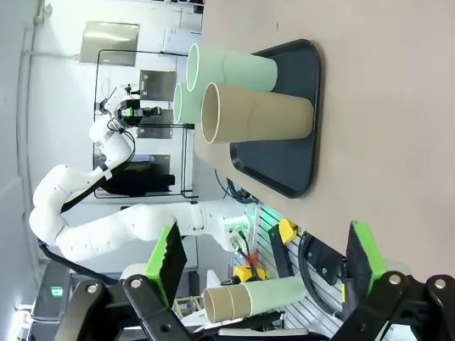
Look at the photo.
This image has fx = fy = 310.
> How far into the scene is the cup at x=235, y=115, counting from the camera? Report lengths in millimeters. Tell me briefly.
About 400 millimeters from the camera.
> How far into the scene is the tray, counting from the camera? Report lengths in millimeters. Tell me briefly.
About 546 millimeters from the camera.
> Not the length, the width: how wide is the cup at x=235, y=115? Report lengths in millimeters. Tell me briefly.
68 millimeters
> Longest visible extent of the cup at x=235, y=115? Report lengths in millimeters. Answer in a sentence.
It comes to about 169 millimeters.
